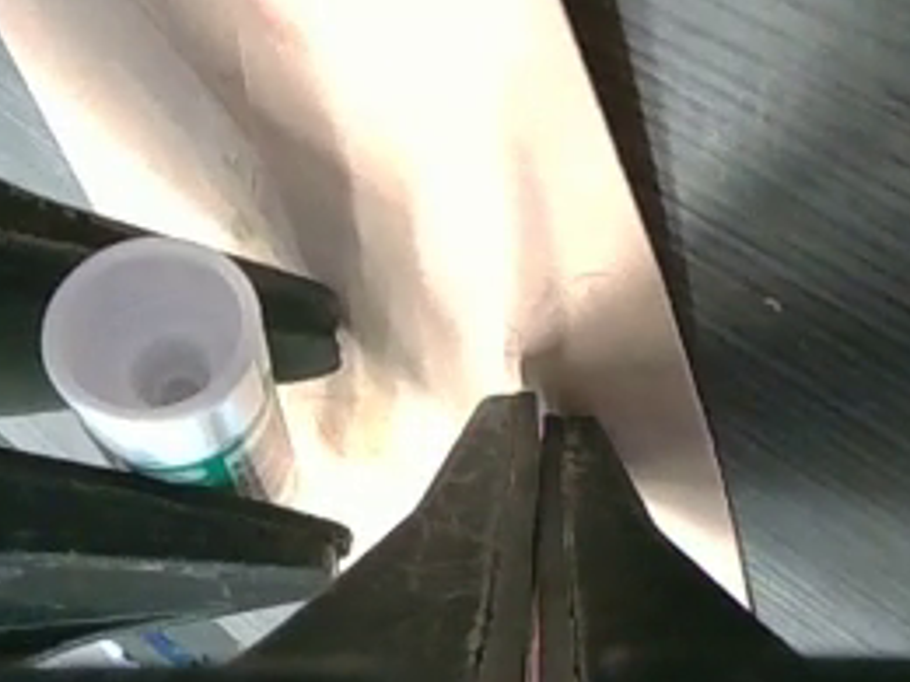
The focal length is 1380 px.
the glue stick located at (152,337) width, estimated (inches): 0.7
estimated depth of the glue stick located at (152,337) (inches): 4.9
